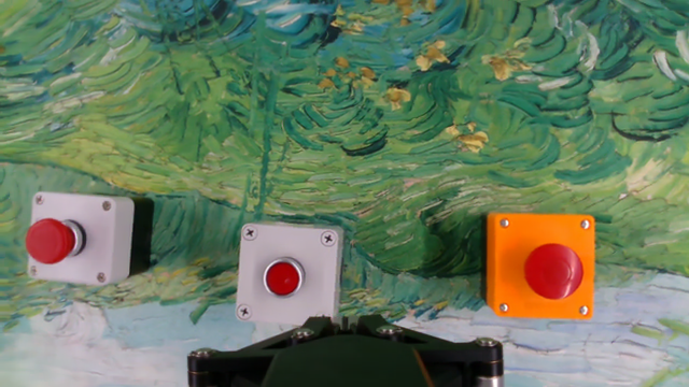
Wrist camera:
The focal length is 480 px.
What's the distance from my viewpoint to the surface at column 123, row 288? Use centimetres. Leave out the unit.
46.1
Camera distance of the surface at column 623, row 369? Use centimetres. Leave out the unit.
42.1
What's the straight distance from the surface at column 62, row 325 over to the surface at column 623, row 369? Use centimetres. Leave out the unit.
51.3
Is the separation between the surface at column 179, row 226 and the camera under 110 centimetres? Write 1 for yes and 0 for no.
1
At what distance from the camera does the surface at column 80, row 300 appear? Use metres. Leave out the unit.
0.464
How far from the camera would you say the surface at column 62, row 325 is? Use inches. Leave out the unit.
18.3
